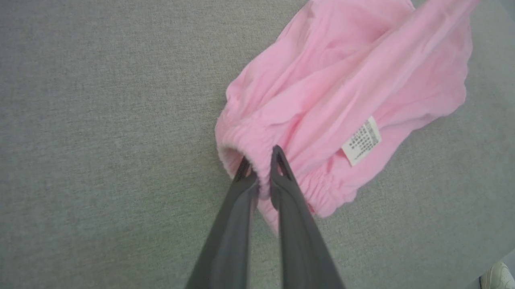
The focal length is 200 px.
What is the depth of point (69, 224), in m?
0.128
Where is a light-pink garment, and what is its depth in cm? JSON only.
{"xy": [365, 58], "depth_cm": 16.7}
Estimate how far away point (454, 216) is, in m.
0.199
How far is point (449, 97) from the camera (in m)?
0.206
